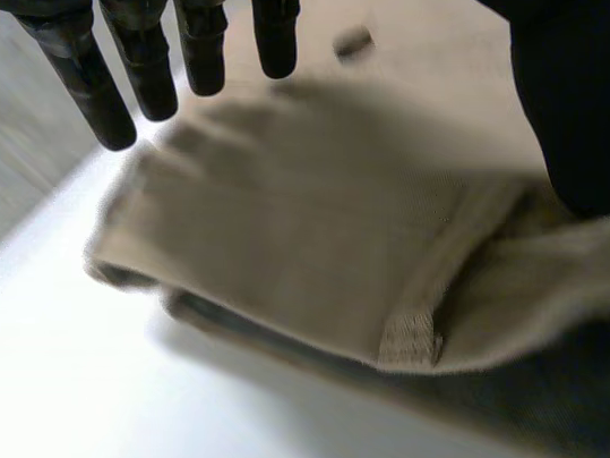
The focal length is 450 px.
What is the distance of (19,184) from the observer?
0.55m

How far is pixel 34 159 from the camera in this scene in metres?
0.55

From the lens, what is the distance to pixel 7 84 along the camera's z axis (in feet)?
1.72

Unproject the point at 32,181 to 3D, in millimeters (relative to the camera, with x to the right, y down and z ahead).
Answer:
(-348, -60, 554)

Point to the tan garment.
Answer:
(301,230)

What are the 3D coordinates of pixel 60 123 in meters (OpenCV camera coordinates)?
(-0.318, -0.138, 0.569)

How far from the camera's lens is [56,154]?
22.43 inches

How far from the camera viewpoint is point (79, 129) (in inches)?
23.04

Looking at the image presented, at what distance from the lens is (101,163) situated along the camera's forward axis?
1.619 feet

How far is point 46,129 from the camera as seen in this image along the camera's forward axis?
0.56 meters

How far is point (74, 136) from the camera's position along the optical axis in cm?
58.2
